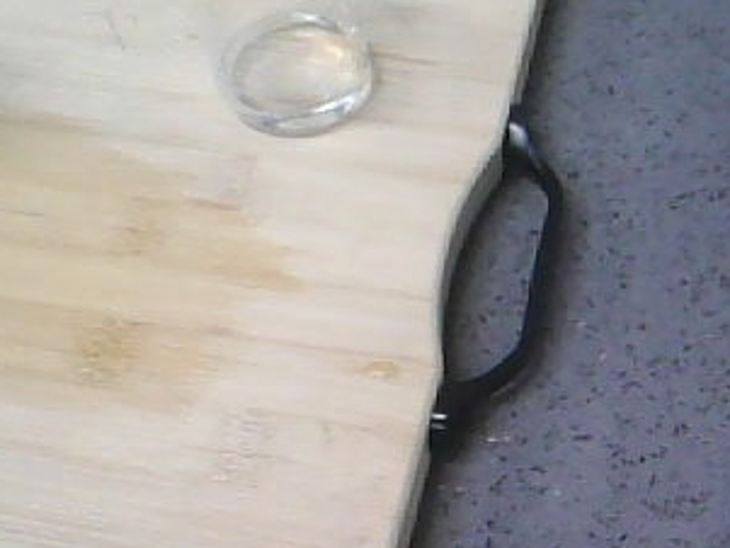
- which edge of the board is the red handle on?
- Right edge, but the handle is black, not red.
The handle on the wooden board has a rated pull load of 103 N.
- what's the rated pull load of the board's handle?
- 103 N
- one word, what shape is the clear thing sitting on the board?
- Round
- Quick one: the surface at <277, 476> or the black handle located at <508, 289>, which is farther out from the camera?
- The black handle located at <508, 289>
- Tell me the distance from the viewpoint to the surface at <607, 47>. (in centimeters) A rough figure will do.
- 38 centimetres
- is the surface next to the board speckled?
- Yes, with dark specks.
